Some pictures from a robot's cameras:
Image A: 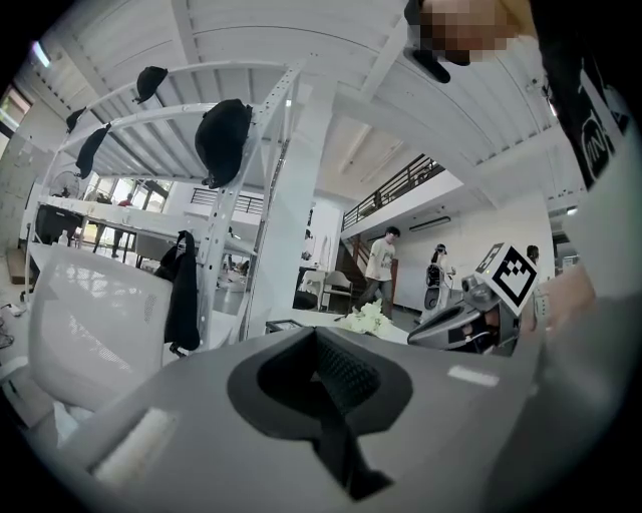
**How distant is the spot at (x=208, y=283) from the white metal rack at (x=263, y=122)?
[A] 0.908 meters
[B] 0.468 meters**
B

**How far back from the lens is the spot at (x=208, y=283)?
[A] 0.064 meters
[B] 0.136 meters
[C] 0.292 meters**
C

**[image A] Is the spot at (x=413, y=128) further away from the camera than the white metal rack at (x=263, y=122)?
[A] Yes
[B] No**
A

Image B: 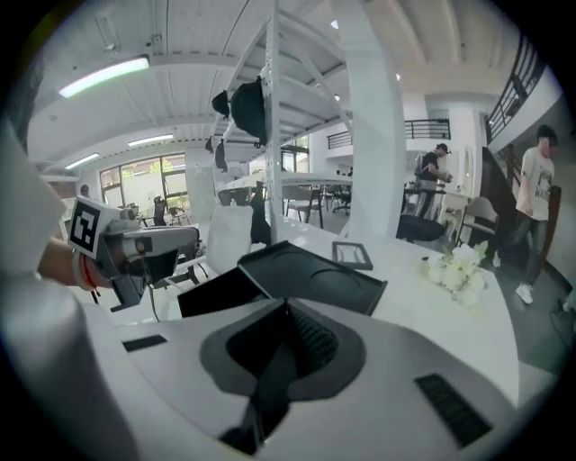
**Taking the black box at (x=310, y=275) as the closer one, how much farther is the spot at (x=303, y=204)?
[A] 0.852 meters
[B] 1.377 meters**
B

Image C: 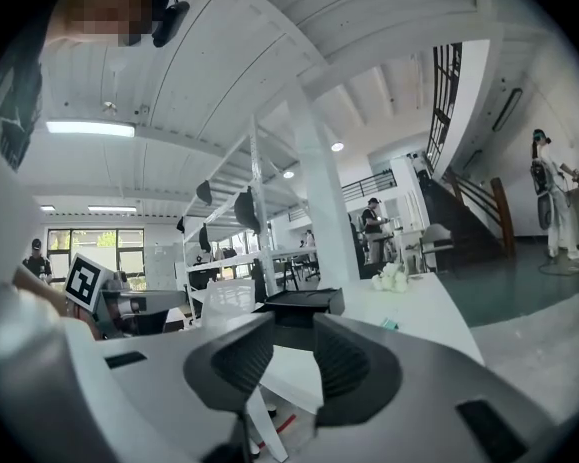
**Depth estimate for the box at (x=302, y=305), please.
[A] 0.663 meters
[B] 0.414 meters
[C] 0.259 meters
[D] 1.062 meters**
B

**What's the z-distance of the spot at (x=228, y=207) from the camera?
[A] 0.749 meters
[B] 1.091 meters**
B

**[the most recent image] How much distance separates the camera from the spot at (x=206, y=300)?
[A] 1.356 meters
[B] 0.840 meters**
B

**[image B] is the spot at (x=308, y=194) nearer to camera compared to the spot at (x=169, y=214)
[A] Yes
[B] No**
A

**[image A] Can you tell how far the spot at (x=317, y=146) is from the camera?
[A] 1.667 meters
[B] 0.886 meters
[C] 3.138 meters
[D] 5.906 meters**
B

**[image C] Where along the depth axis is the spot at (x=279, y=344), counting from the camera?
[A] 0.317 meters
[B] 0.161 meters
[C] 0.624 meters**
A

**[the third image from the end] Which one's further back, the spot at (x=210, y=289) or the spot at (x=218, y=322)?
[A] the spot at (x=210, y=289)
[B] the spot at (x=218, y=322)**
B

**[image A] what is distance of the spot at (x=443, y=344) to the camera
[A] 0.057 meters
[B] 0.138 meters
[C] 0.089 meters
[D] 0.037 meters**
B

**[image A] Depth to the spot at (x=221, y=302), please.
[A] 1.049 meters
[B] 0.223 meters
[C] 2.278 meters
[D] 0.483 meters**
C

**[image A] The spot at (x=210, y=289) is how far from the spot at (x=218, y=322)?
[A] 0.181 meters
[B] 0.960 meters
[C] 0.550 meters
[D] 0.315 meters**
C

